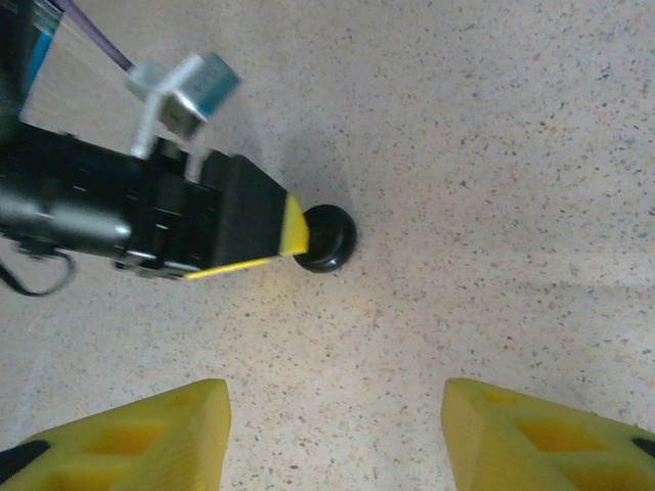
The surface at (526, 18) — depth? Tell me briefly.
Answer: Estimated at 275 mm.
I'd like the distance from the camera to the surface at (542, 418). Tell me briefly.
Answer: About 70 mm.
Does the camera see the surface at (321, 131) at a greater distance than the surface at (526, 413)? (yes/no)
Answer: Yes
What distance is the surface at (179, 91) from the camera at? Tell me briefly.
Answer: Roughly 214 mm.
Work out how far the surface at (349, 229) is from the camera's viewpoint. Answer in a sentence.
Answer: I'd say 273 mm.
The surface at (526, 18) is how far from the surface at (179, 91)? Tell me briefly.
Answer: Somewhere around 238 mm.
